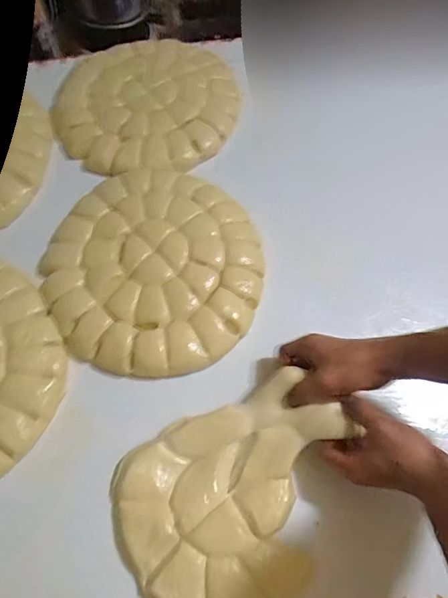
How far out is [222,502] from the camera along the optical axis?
467mm

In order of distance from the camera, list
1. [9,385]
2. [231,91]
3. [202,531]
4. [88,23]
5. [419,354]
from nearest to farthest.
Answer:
[419,354]
[202,531]
[9,385]
[231,91]
[88,23]

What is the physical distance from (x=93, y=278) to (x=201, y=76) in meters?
0.44

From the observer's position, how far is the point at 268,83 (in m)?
0.59

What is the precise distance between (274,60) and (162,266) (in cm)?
32.4

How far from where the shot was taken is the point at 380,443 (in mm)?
417

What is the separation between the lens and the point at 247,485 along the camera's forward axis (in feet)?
1.56

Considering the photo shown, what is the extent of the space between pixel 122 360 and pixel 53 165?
35.6 centimetres

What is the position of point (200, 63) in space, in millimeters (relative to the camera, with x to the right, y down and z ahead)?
(-45, -446, 763)

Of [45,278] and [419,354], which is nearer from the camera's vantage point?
[419,354]

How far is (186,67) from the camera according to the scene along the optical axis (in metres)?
0.76

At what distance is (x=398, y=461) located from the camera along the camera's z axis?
404mm

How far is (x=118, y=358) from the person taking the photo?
1.725 feet

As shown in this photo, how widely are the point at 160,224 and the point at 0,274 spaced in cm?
23.9

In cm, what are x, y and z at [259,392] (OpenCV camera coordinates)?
(4.4, 11.8, 50.8)

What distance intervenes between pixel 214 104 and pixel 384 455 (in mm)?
617

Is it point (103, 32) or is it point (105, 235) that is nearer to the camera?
point (105, 235)

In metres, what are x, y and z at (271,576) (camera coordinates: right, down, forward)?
(0.051, 0.303, 0.440)

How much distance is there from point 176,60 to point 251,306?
513 mm

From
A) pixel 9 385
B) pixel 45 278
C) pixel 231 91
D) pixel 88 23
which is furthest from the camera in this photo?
pixel 88 23

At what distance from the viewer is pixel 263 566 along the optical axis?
1.449 ft

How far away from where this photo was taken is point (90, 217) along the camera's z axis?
615 millimetres

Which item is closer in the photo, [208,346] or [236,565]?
[236,565]
